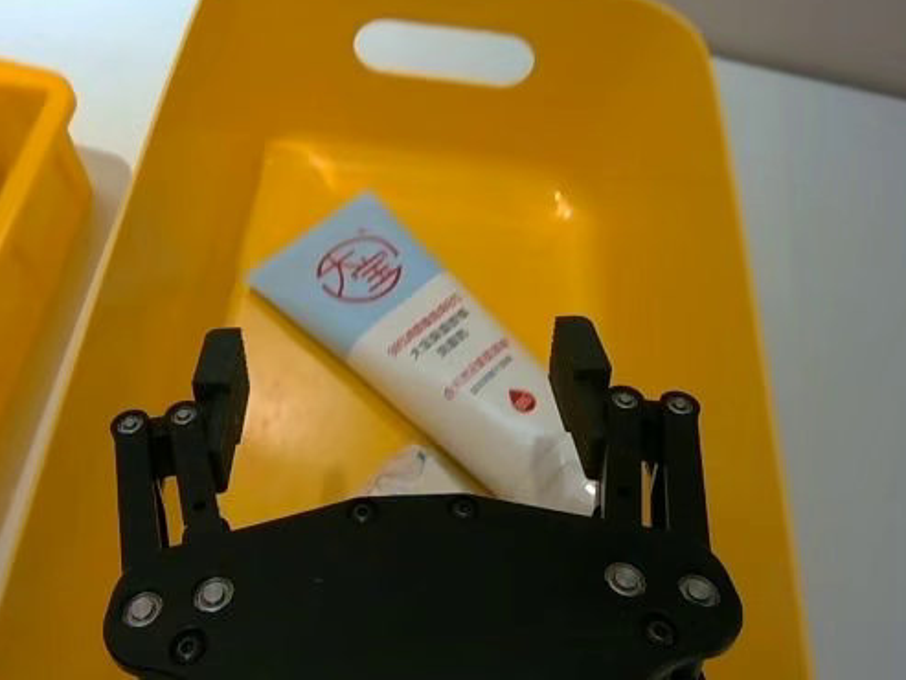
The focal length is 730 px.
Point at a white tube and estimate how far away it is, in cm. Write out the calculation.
Position in the image: (357, 283)
Endpoints: (402, 412), (493, 321)
Size in the image = √((493 − 402)² + (412 − 321)²) = 129 px
True size ≈ 5.6 cm
Distance = focal length × true size / size in the image = 730 × 5.6 / 129 = 31.7 cm
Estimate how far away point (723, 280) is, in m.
0.254
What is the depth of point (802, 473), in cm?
33.3
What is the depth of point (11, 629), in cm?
17.5
